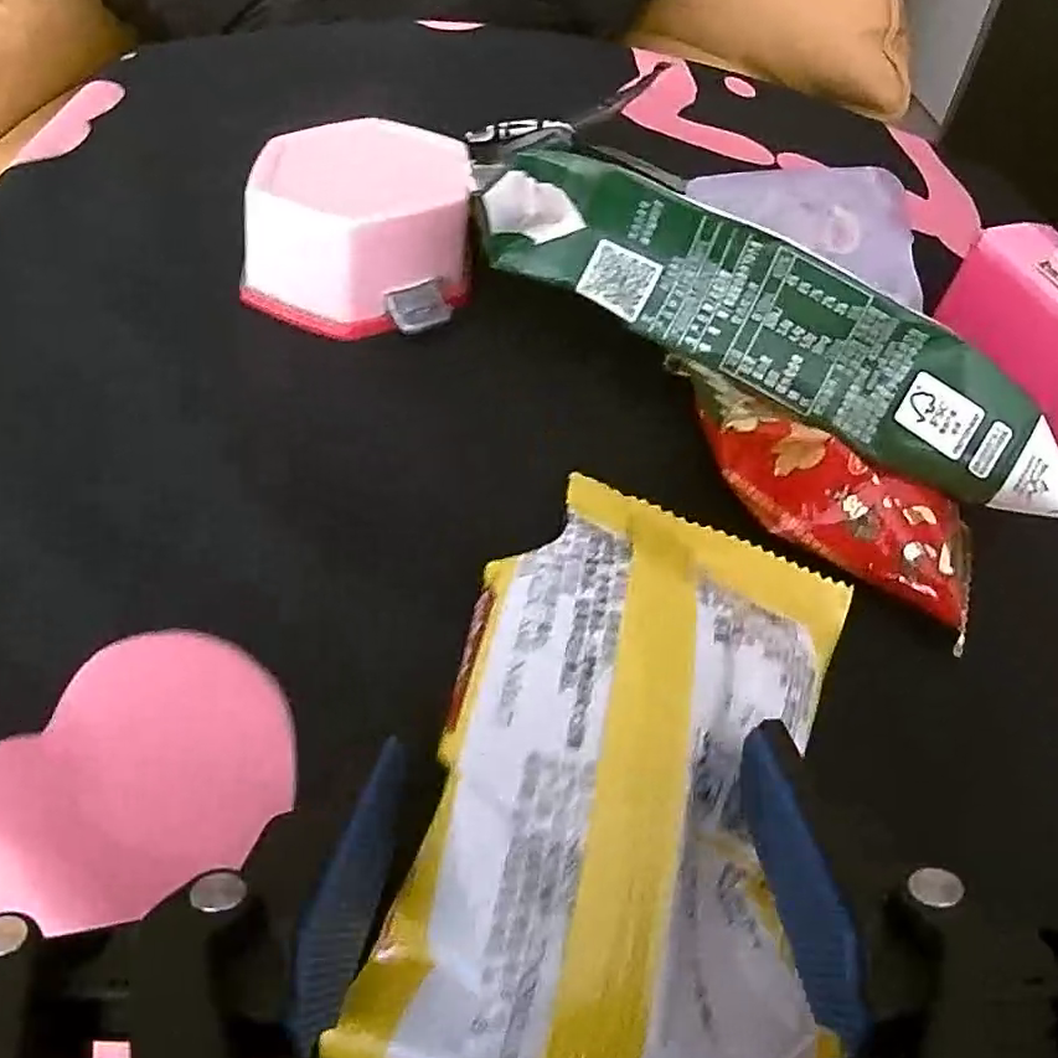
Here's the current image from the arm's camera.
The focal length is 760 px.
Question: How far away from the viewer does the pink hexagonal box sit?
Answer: ~16.1 cm

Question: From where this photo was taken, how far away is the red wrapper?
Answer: ~15.2 cm

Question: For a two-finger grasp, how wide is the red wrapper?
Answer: ~2.3 cm

